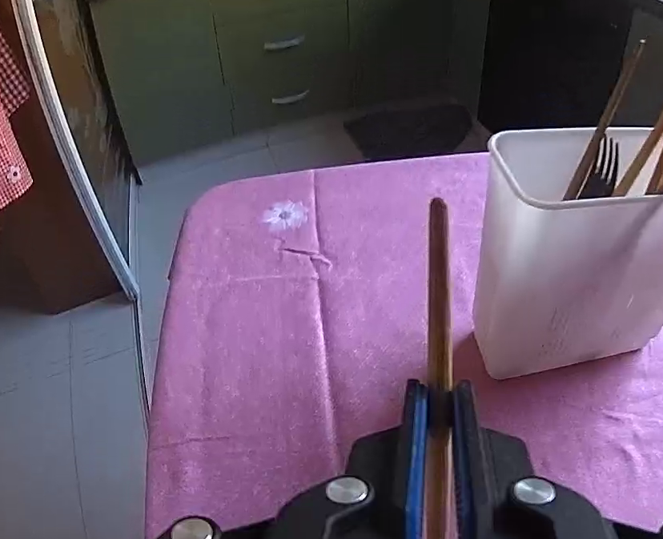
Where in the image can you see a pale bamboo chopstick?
[438, 295]

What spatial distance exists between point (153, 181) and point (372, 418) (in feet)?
5.693

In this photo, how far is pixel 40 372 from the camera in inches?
49.17

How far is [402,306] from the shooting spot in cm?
36.8

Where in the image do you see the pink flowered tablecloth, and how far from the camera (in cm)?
(298,392), 32.7 cm

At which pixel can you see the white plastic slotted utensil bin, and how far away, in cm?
[594,271], 23.2 cm

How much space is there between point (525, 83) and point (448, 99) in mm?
596

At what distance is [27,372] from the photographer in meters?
1.254

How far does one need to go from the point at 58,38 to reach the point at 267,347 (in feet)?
3.910

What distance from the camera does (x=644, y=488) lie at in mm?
239

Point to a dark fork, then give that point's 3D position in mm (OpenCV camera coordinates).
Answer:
(602, 167), at (149, -58, 241)

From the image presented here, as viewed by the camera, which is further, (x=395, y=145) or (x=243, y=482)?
(x=395, y=145)

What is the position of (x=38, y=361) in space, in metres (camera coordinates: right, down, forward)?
(-0.903, 0.263, 1.281)

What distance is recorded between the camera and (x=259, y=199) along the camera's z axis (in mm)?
481

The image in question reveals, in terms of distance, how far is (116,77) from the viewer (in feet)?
4.902

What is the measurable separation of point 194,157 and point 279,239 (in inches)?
60.71

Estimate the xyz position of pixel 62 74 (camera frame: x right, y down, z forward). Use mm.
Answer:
(-725, -489, 1072)

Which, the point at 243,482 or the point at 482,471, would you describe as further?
the point at 243,482

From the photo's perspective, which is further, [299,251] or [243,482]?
[299,251]

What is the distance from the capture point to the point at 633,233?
8.31 inches

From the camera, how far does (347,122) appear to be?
193.8 cm
